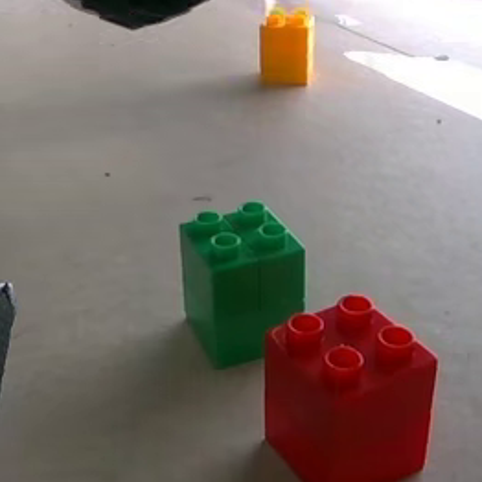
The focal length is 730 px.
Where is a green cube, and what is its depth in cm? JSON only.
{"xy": [243, 262], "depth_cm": 21.5}
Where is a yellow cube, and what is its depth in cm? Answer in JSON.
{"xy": [287, 35], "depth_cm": 43.3}
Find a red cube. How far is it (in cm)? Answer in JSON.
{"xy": [350, 372], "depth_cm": 16.2}
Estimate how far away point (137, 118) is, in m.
0.410
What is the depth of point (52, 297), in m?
0.264
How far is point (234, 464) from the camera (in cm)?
19.1
